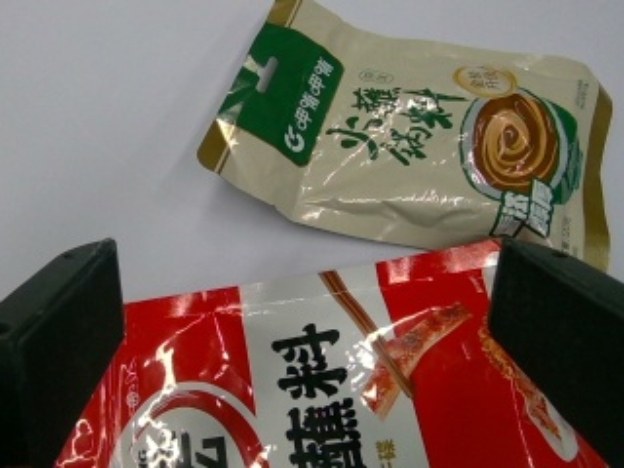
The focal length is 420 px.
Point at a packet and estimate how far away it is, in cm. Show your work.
Location: (418, 143)
Opposite edges: (227, 94), (600, 179)
Span in pixels = sqrt((600 - 227)^2 + (179 - 94)^2) = 383 px
Real span: about 17.4 cm
Distance = focal length * real span / span in pixels = 420 * 17.4 / 383 = 19.1 cm
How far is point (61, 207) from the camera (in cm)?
20.9
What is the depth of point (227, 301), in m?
0.179
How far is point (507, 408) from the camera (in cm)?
14.4
